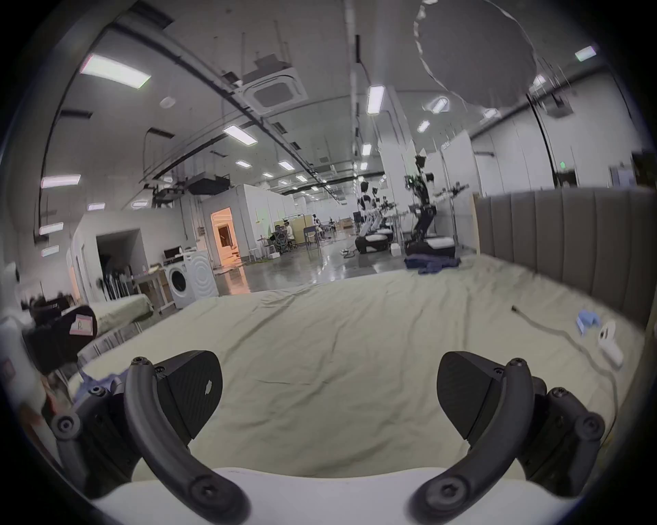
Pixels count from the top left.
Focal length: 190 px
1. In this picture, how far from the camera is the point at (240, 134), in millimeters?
3695 millimeters
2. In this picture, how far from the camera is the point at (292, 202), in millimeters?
8183 millimeters
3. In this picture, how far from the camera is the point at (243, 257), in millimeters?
7220 millimeters
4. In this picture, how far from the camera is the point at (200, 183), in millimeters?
5597 millimeters
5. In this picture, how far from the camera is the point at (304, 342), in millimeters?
529 millimeters
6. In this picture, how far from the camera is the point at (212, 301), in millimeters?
1106 millimeters
